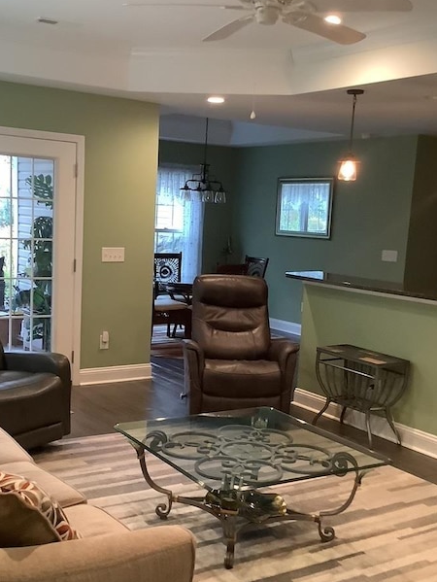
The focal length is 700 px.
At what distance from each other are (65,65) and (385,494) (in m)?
3.71

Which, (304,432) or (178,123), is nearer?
(304,432)

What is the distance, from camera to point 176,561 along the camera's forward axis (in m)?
1.86

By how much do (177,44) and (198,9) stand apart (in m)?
1.02

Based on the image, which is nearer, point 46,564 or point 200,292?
point 46,564

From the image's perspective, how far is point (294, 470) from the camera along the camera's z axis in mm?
2981

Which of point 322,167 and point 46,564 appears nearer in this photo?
point 46,564

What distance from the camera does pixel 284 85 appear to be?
17.6 ft

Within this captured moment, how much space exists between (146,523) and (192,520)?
231mm

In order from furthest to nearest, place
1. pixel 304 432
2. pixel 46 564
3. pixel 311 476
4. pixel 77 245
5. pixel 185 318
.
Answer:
1. pixel 185 318
2. pixel 77 245
3. pixel 304 432
4. pixel 311 476
5. pixel 46 564

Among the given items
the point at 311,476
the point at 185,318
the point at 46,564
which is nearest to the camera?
the point at 46,564

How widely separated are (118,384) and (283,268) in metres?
3.84

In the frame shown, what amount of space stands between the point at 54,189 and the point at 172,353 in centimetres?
238

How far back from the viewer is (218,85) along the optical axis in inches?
210

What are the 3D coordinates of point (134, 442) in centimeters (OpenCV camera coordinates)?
(-39, 70, 320)

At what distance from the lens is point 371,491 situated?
3.81 metres

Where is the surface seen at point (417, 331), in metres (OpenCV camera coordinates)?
(1.31, 0.27, 4.63)

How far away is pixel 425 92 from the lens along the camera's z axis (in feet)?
16.9

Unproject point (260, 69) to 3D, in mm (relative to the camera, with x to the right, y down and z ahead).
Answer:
(313, -1645, 5325)

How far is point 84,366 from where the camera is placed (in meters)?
5.81

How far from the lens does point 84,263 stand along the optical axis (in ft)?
18.8

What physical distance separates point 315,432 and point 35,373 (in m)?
1.70

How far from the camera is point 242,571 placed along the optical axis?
2.85 metres
